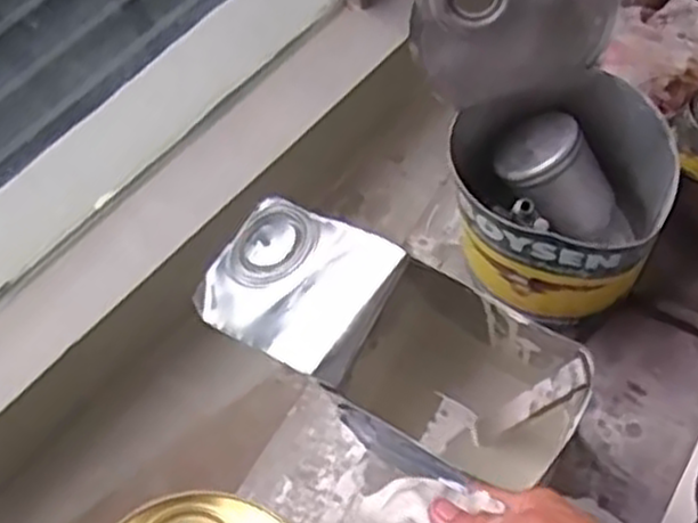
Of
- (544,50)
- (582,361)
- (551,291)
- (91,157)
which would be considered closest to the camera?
(582,361)

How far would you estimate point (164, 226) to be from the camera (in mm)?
758

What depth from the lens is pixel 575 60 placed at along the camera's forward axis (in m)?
0.634

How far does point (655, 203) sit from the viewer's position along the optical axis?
72.3cm

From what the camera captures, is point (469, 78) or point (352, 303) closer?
point (352, 303)

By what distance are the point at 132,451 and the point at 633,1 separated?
624 mm

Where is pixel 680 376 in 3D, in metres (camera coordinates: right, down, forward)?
(0.294, 0.103, 0.744)

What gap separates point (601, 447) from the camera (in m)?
0.735

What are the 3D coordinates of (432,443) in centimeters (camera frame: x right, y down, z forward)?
(6.9, 14.8, 70.9)

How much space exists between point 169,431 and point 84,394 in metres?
0.081

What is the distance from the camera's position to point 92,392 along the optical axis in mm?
829

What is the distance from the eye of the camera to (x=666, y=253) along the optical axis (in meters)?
0.770

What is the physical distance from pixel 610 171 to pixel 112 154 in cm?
42.5

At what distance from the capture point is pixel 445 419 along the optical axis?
712 millimetres

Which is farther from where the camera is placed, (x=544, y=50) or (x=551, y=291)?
(x=551, y=291)

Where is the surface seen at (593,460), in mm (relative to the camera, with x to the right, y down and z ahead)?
(210, 172, 732)

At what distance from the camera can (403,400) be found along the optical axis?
0.719m

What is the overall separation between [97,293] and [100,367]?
107mm

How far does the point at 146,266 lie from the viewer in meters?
0.754

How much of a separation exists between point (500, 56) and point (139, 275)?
35.0cm

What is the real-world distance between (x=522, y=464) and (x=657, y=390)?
0.148 m

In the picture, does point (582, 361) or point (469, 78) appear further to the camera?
point (469, 78)

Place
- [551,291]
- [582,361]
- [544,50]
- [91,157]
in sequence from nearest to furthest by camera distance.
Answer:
[582,361], [544,50], [551,291], [91,157]
